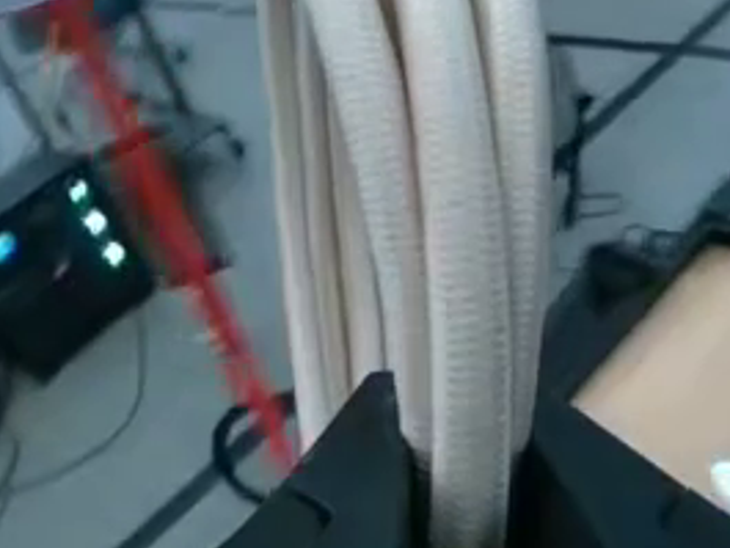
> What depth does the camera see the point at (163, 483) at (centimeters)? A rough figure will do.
210 cm
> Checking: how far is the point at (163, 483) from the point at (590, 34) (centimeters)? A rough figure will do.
242 cm
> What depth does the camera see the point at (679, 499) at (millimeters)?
74 mm
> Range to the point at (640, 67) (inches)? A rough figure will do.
125 in
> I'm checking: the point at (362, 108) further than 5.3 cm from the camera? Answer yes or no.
Yes
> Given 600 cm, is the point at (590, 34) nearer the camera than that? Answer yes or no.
Yes
